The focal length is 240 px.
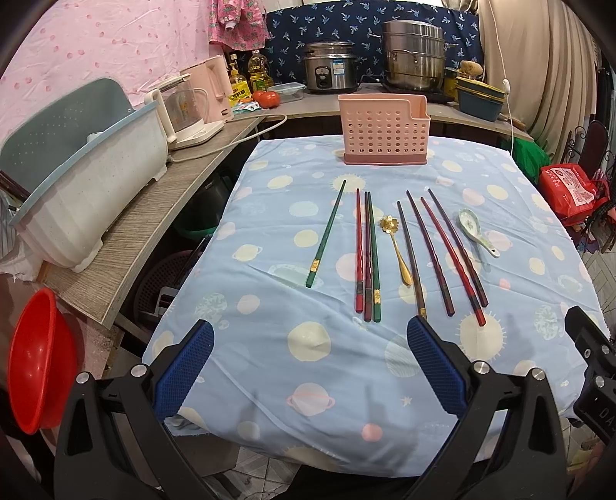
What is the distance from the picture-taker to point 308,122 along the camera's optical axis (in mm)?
759

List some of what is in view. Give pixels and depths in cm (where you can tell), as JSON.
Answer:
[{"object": "kettle", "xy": [185, 112], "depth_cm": 52.2}, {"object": "gold spoon", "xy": [395, 248], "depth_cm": 30.4}, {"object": "red basin", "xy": [35, 362]}, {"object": "rice cooker", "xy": [329, 67], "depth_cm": 78.9}, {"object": "white ceramic spoon", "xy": [476, 231], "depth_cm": 29.7}, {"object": "white dish tub", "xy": [81, 185]}]

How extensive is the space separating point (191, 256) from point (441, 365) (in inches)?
26.33

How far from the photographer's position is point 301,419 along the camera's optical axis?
0.179m

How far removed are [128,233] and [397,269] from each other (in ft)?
1.401

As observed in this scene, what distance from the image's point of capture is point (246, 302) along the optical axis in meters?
0.280

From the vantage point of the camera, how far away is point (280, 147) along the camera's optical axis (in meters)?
0.589

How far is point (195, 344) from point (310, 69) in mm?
1118

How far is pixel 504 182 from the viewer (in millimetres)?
374

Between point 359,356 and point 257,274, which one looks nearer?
point 359,356

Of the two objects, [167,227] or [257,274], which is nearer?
[257,274]

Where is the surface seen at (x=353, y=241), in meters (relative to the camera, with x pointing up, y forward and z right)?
(0.011, 0.324, 0.062)

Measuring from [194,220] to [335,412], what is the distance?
66.5 cm

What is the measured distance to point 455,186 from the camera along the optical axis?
37.9 cm

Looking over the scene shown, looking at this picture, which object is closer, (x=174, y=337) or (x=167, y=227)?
(x=174, y=337)

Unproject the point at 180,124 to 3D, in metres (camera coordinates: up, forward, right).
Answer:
(0.354, 0.531, -0.361)

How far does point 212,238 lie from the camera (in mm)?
388

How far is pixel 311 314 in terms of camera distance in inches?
10.13
